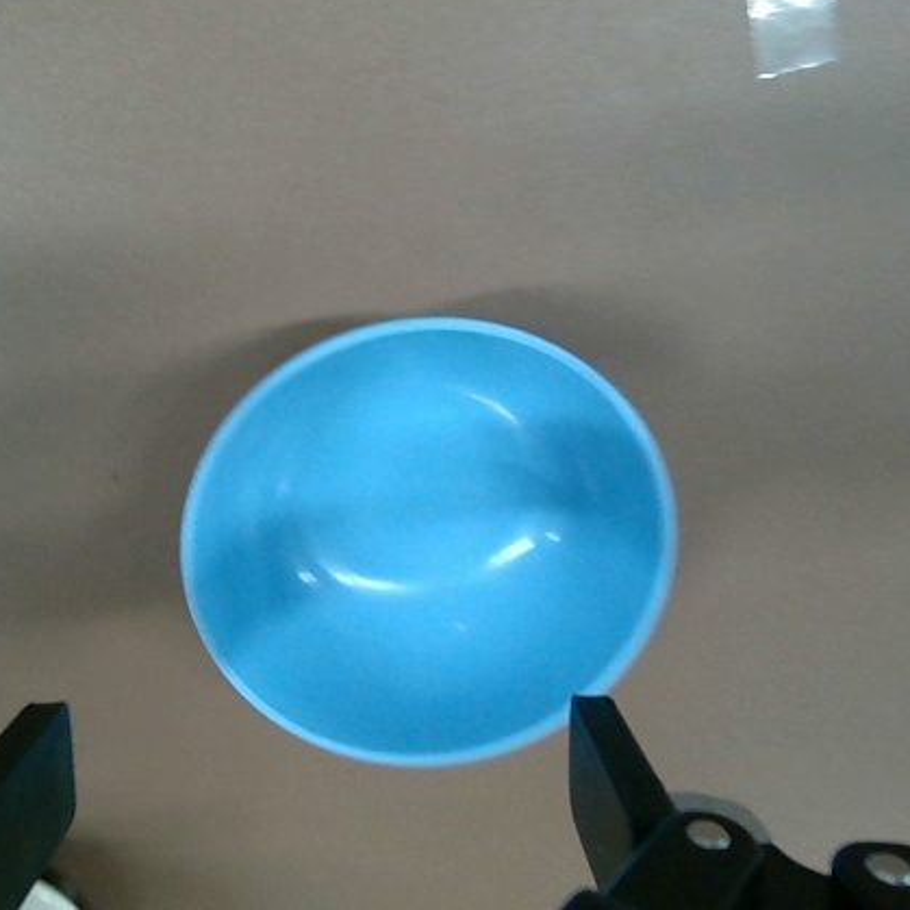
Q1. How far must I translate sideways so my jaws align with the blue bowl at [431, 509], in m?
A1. 0.028 meters right to line up with the blue bowl at [431, 509].

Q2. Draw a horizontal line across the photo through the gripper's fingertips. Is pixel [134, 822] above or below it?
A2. In the photo, pixel [134, 822] is below the gripper's fingertips.

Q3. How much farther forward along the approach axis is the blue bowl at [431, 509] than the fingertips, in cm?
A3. 11.5 centimeters in the pointing direction.

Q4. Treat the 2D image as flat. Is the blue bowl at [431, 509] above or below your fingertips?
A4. In the 2D image, the blue bowl at [431, 509] is above the fingertips.

